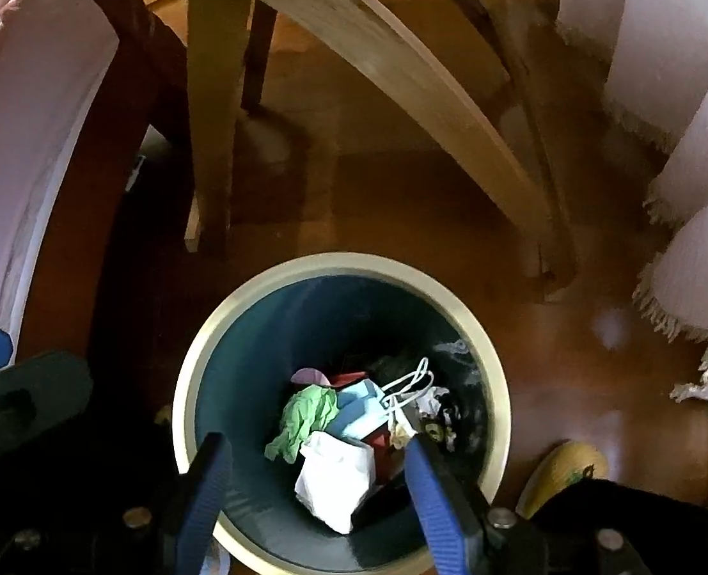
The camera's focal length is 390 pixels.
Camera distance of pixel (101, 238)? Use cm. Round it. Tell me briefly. In camera coordinates, pixel (101, 238) has a depth of 46 centimeters.
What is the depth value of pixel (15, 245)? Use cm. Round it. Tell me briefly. The camera is separated from pixel (15, 245) by 31 centimeters.
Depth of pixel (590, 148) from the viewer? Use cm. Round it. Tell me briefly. In this image, the depth of pixel (590, 148) is roughly 54 centimeters.
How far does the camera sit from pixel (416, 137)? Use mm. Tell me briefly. The camera sees pixel (416, 137) at a depth of 600 millimeters.
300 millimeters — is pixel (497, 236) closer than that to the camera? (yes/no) No
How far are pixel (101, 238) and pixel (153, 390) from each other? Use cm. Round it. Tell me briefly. Pixel (101, 238) and pixel (153, 390) are 25 centimeters apart.
